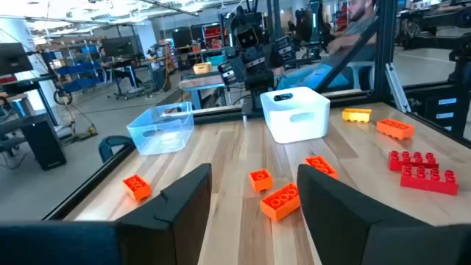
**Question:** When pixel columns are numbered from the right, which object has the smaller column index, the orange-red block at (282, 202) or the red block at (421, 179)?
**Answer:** The red block

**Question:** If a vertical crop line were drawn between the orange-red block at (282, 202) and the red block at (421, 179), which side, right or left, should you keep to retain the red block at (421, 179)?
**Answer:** Right

